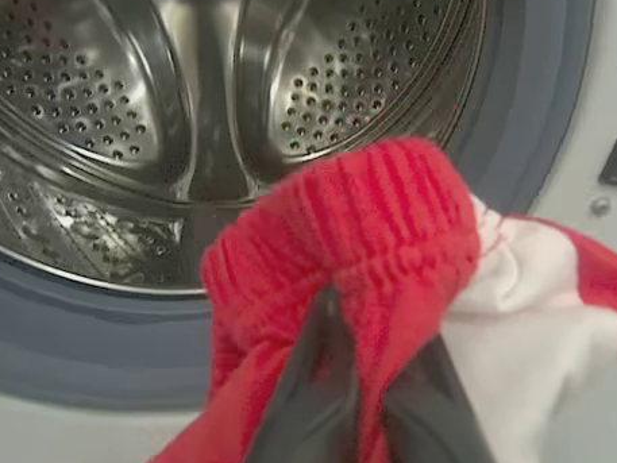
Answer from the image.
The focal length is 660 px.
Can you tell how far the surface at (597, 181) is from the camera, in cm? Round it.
Roughly 27 cm from the viewpoint.

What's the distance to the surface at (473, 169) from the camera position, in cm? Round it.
Around 29 cm.

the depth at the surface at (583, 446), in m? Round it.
I'd say 0.33 m.

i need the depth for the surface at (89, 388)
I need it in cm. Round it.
About 31 cm.

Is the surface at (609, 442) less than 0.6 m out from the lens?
yes

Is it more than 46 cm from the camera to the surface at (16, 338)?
no

